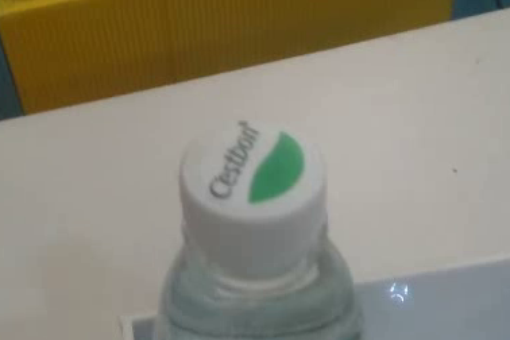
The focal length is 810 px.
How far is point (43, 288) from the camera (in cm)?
39.3
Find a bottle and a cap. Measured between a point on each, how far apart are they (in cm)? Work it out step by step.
Bottle: pixel (261, 339), depth ≈ 19.7 cm
Cap: pixel (251, 184), depth ≈ 17.0 cm
Offset across the image ≈ 3.4 cm
Depth offset = 19.7 − 17.0 = 2.7 cm
Total distance = √(offset across the image² + depth offset²) = √(3.4² + 2.7²) = 4.3 cm
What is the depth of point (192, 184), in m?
0.171
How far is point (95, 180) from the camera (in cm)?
43.9
